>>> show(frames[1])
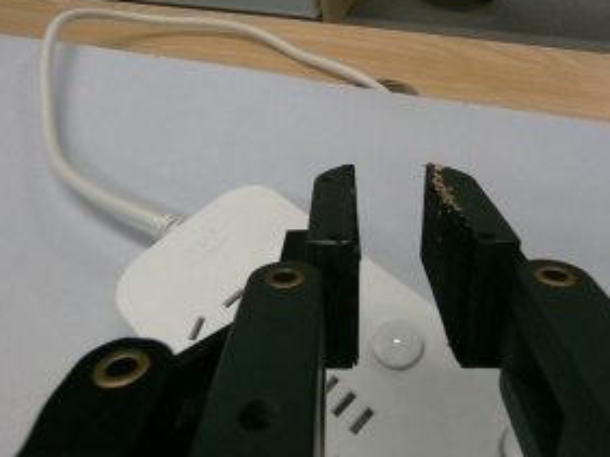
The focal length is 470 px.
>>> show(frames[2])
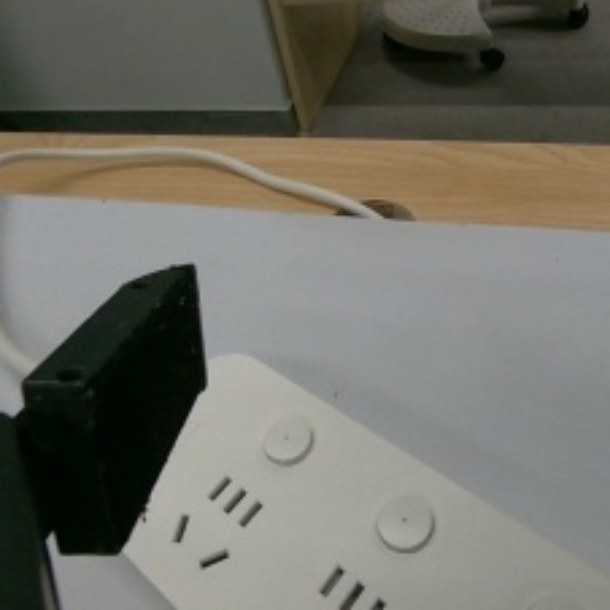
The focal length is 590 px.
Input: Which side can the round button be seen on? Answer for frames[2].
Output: right
